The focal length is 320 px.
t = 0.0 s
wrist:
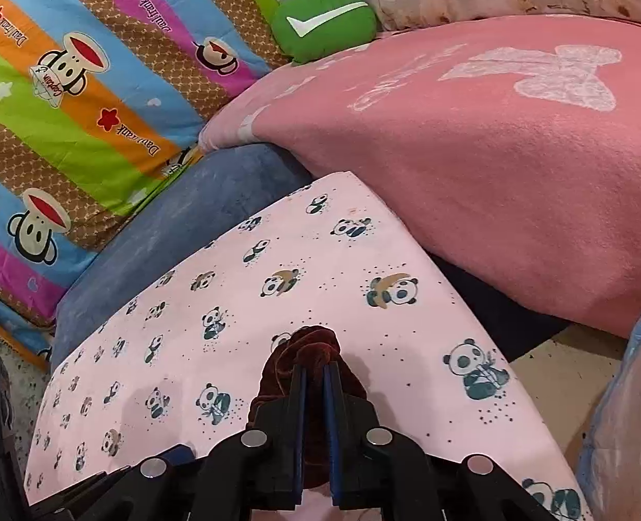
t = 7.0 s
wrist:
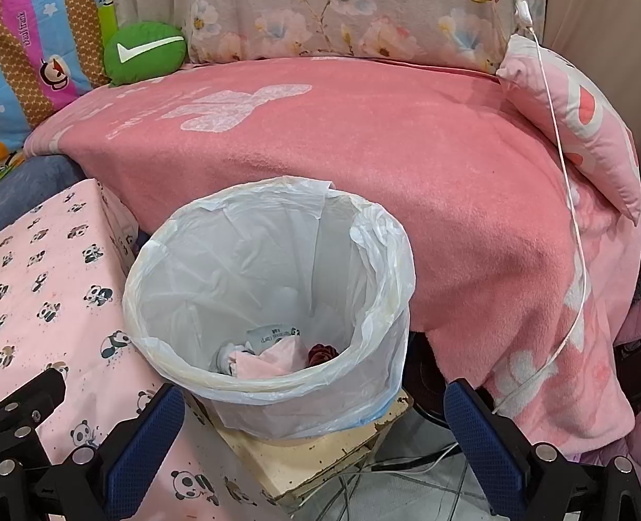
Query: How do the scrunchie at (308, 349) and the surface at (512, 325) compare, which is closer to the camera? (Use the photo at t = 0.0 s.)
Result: the scrunchie at (308, 349)
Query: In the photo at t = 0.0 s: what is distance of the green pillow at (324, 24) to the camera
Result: 847 mm
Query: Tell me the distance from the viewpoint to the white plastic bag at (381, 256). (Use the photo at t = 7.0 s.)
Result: 275 mm
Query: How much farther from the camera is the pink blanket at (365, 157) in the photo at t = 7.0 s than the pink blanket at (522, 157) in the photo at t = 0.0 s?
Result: 121 mm
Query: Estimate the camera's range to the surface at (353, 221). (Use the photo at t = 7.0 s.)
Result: 308 mm
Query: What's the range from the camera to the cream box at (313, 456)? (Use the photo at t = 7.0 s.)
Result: 363 mm
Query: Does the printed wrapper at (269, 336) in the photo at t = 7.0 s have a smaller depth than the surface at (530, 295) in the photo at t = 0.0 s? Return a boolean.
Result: false
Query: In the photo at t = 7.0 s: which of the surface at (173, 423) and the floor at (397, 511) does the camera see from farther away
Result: the floor at (397, 511)
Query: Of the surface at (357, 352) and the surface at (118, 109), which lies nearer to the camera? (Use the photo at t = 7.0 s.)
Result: the surface at (357, 352)
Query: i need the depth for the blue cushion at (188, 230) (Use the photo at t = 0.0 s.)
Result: 584 mm
